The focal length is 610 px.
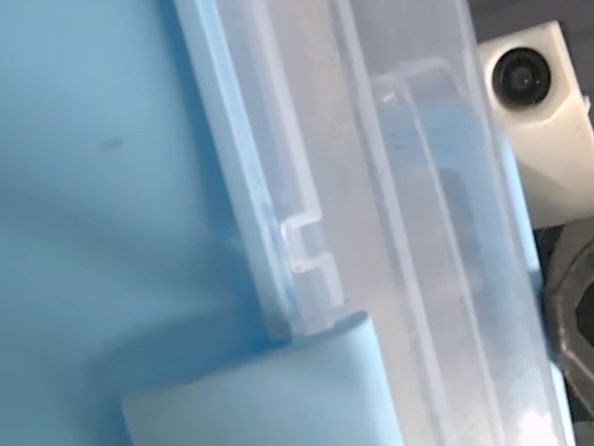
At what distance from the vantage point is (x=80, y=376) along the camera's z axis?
0.117 m

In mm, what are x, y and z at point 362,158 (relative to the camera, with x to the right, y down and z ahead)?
(15, -12, 130)

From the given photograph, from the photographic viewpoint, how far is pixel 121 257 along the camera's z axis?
4.50 inches

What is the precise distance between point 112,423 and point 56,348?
0.016 m

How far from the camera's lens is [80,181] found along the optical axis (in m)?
0.113

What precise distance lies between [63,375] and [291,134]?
0.059 m

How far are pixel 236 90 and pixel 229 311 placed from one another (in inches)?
1.45

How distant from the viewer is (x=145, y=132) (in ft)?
0.368

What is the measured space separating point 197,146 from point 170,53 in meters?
0.015

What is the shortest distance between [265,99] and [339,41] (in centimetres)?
2.5

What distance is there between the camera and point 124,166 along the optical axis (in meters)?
0.113

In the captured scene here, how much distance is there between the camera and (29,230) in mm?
114

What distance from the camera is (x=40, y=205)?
0.374 feet

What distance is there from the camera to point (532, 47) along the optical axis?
0.713 ft

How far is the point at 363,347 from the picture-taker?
109 millimetres

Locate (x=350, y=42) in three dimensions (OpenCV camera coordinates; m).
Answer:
(0.012, -0.035, 0.130)

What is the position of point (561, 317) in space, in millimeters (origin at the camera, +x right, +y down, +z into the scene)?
(74, 25, 161)
